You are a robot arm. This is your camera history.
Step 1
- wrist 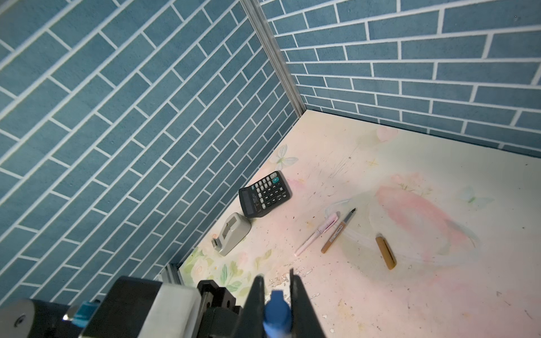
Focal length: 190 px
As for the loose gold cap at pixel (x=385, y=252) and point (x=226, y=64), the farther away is point (x=226, y=64).
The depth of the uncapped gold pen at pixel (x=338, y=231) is 17.2 inches.
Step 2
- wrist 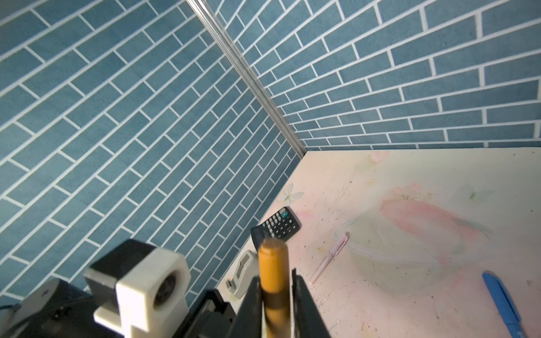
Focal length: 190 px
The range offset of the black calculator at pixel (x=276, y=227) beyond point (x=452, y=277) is 11.9 inches.
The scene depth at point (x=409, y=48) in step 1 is 14.1 inches.
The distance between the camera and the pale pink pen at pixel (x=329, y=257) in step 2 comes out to 17.8 inches.
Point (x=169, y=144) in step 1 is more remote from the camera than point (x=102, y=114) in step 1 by 4.2 inches.
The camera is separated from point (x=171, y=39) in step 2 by 21.7 inches.
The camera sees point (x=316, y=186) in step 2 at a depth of 25.3 inches.
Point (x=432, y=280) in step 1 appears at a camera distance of 12.8 inches.
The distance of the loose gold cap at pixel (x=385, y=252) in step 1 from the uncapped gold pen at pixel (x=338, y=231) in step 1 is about 3.8 inches.
